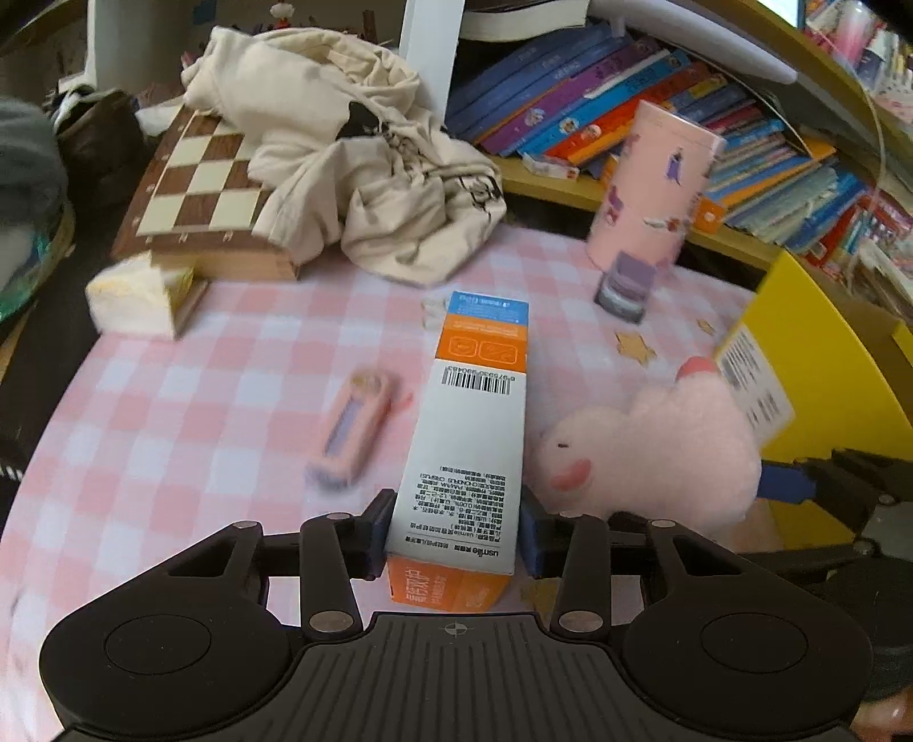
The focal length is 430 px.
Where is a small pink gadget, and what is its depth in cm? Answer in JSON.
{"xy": [354, 428], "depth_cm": 19.8}
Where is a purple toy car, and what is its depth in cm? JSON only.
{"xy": [625, 286], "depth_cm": 29.9}
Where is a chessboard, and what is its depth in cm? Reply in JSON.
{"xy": [194, 189], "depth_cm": 23.7}
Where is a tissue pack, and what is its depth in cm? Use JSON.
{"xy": [137, 297], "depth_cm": 20.7}
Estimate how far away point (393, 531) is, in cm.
11.8
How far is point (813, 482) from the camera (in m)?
0.144
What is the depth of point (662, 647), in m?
0.049
